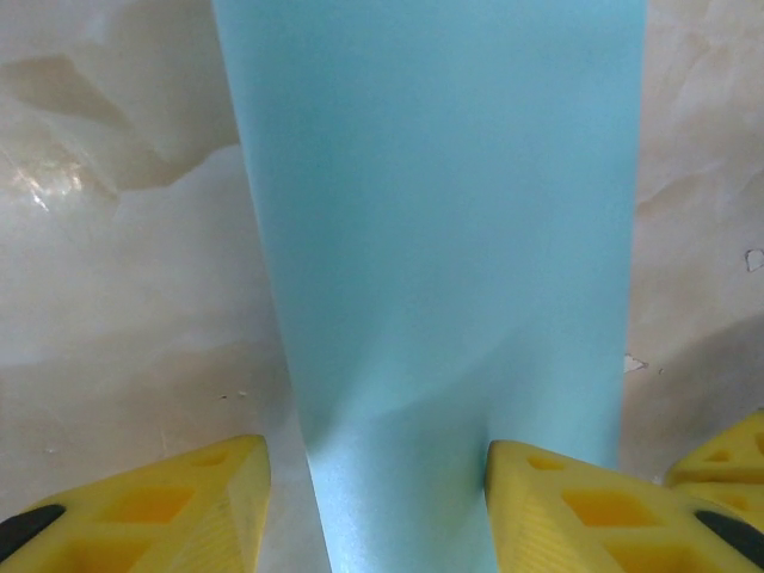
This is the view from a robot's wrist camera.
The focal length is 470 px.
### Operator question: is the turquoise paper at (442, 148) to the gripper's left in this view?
no

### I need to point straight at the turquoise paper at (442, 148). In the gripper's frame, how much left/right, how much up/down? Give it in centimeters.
1.2 centimeters right and 5.7 centimeters up

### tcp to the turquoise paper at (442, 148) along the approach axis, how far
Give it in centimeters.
2.1 centimeters

